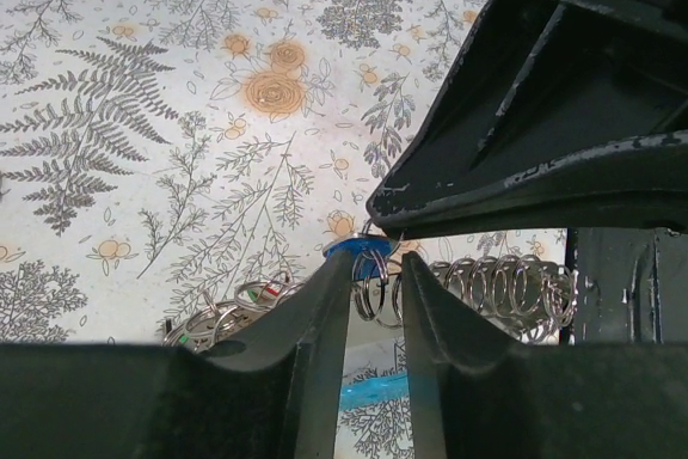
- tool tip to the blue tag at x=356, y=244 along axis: 0.7cm
